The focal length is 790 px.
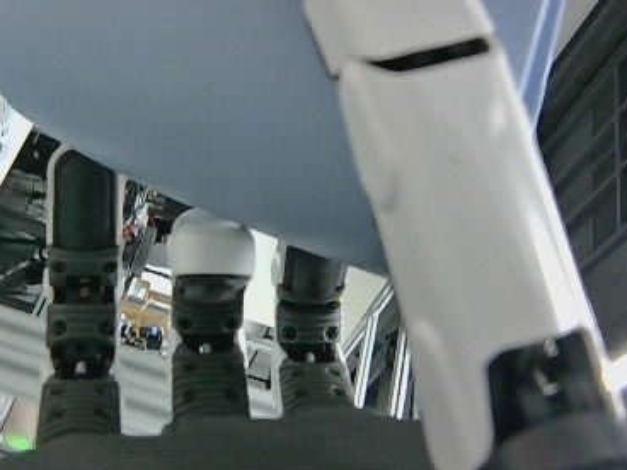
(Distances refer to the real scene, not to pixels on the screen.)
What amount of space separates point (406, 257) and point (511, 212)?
11 mm

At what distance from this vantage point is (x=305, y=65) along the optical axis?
0.121m

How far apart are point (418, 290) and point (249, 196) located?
0.228ft

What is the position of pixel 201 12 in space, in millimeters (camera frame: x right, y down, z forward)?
(-18, -36, 127)

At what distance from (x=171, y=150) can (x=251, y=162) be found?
0.019m

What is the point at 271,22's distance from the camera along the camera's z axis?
123 mm

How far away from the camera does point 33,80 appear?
147 mm

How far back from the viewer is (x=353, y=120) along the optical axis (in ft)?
0.290

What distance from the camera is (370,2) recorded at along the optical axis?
0.284 ft

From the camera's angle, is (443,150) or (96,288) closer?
(443,150)

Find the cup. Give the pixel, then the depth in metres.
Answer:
[191,50], 0.128 metres

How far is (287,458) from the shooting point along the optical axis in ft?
0.333

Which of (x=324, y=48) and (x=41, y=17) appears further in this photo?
(x=41, y=17)

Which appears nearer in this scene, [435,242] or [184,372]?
[435,242]

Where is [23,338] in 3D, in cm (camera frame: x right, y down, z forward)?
(-23.9, 8.5, 63.8)

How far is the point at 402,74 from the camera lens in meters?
0.084

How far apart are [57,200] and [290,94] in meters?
0.082

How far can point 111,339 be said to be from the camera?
7.43 inches
